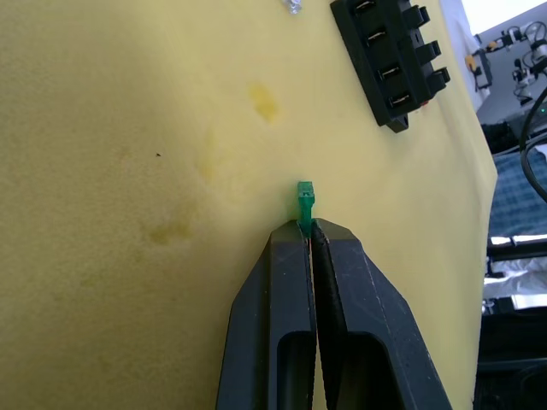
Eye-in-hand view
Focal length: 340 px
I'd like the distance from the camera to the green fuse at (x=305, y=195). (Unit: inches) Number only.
3.9
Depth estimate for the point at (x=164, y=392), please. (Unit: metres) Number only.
0.063
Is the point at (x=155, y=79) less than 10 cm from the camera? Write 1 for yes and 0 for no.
1
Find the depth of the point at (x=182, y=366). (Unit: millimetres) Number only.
66
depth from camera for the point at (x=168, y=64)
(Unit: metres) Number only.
0.082
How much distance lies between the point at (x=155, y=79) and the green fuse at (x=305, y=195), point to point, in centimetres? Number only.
5.0
